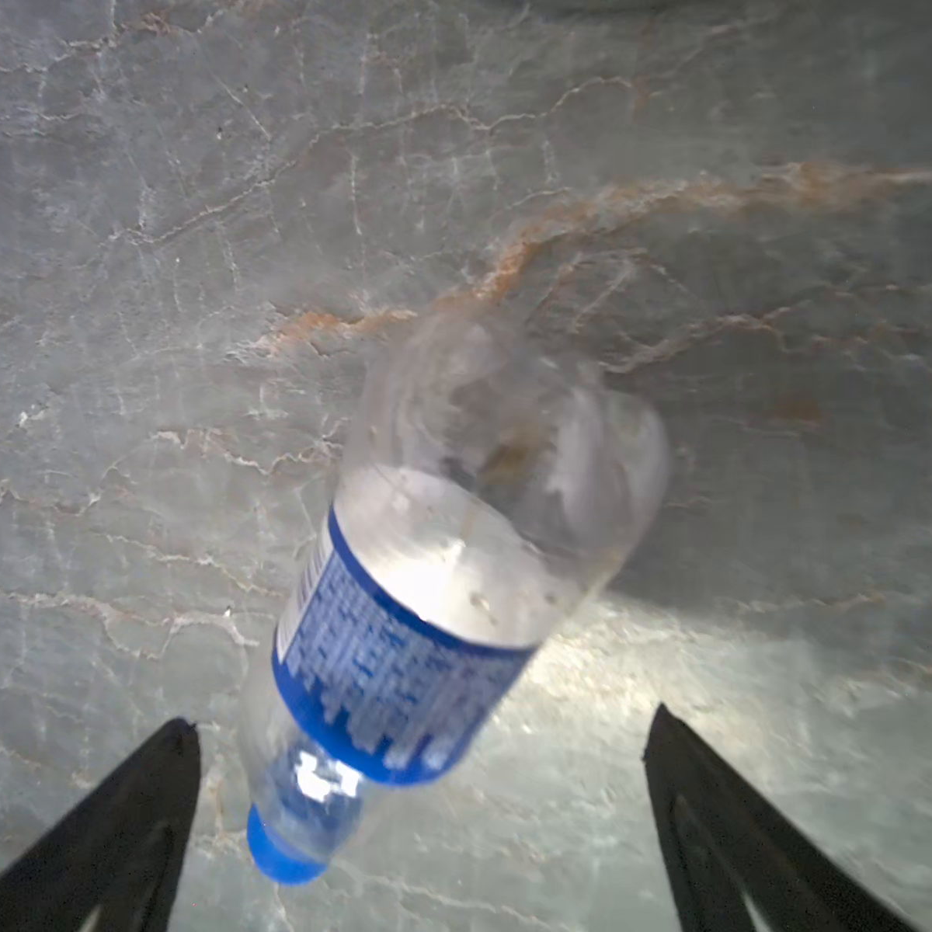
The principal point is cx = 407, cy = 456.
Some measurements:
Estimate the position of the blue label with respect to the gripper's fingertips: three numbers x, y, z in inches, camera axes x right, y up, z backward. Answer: -0.2, 0.2, -0.4
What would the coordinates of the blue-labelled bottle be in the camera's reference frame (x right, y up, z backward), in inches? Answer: 0.4, -1.1, -4.0
